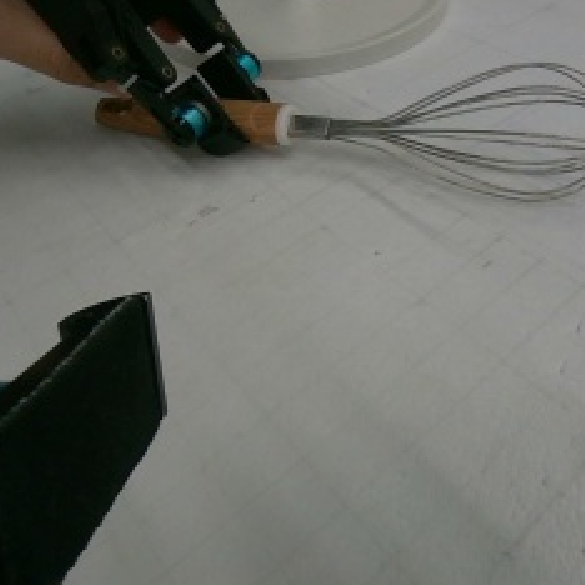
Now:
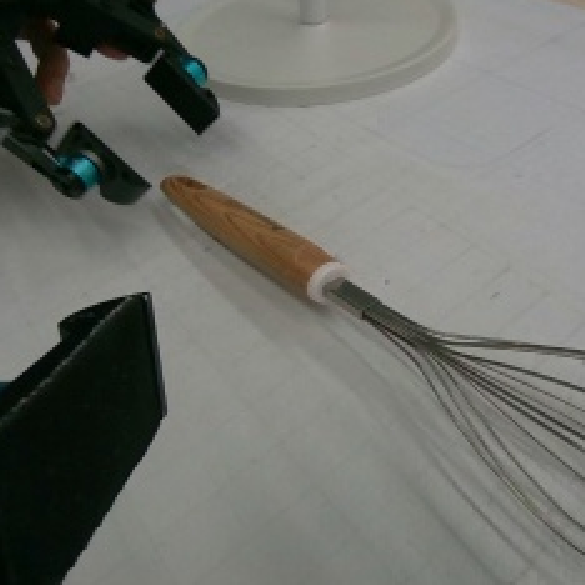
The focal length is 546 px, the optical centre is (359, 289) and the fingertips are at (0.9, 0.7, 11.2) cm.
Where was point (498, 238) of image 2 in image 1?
[490, 207]
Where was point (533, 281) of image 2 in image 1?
[526, 249]
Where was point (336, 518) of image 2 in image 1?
[324, 491]
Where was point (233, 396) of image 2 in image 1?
[219, 370]
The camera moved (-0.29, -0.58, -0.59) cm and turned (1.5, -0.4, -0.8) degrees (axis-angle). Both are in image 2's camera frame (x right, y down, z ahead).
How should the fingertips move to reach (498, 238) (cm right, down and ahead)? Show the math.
Same point in image 1: (490, 207)
Lens distortion: small
Corrected for the turn = (490, 207) rotated by (-1.5, 0.4, 0.8) degrees = (495, 223)
Shift in y = 223 - 238 = -15 px
Pixels from centre = 223 - 289 = -66 px
Depth = (focal length * move down - pixels from centre * move ahead) / shift = (546 * (-0.58) - (-66) * (-0.59)) / (-15) = (-316.68 - 38.94) / (-15) = -355.62 / (-15) = 23.7 cm
Right of the camera = (x - centre x) * depth / focal length = (498 - 359) * 23.7 / 546 = 6.0 cm
Down from the camera = (y - centre y) * depth / focal length = (238 - 289) * 23.7 / 546 = -2.2 cm
Offset = (right, down, depth) - fingertips = (6.0, -2.2, 23.7) - (0.9, 0.7, 11.2) = (5.1, -2.9, 12.5) cm
Between the fingers? no
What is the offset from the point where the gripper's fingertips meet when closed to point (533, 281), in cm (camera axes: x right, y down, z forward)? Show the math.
Same point in image 1: (526, 249)
Lens distortion: small
Corrected for the turn = (526, 249) rotated by (-1.5, 0.4, 0.8) degrees = (530, 266)
Shift in y = 266 - 281 = -15 px
Pixels from centre = 266 - 289 = -23 px
Depth = (focal length * move down - pixels from centre * move ahead) / shift = (546 * (-0.58) - (-23) * (-0.59)) / (-15) = (-316.68 - 13.57) / (-15) = -330.25 / (-15) = 22.0 cm
Right of the camera = (x - centre x) * depth / focal length = (533 - 359) * 22.0 / 546 = 7.0 cm
Down from the camera = (y - centre y) * depth / focal length = (281 - 289) * 22.0 / 546 = -0.3 cm
Offset = (right, down, depth) - fingertips = (7.0, -0.3, 22.0) - (0.9, 0.7, 11.2) = (6.1, -1.0, 10.8) cm
Between the fingers? no
